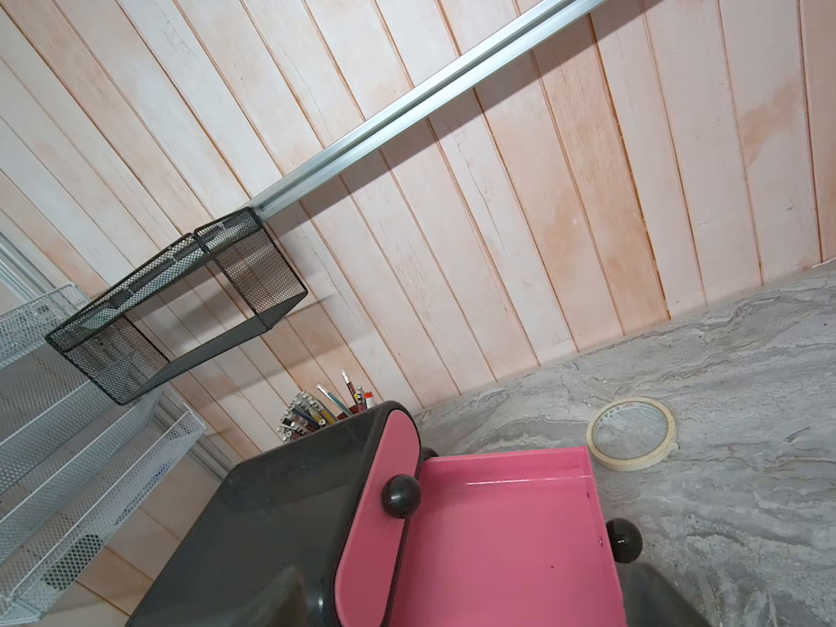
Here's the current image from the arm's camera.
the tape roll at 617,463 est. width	95 mm
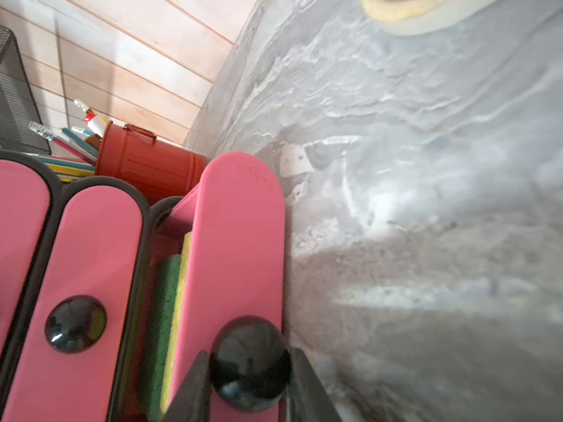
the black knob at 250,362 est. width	28 mm
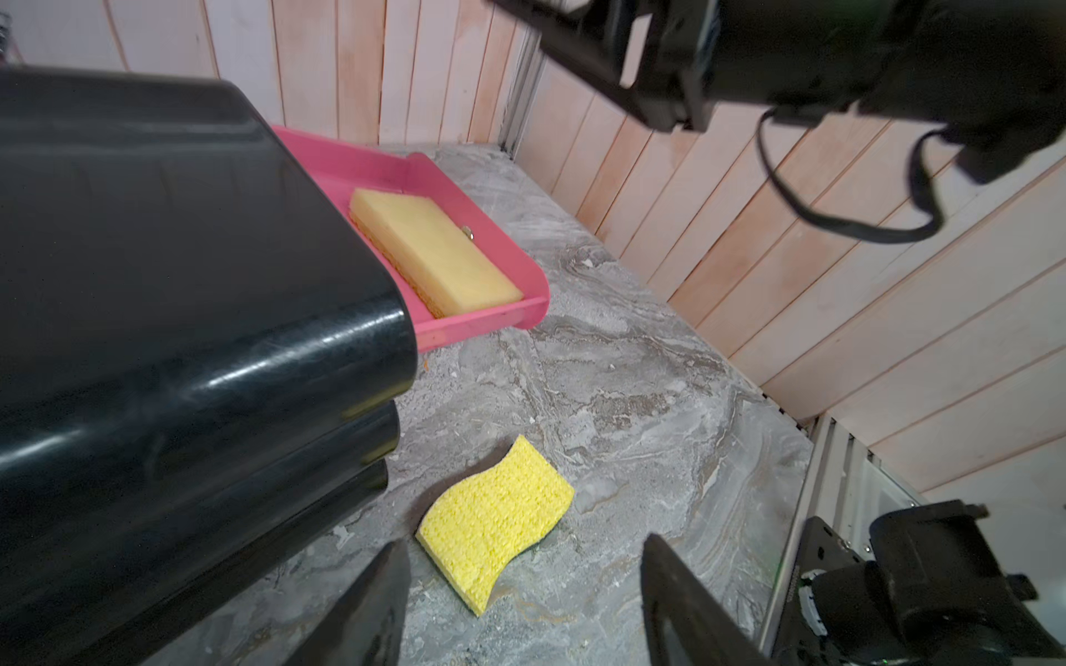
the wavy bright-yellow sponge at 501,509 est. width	63 mm
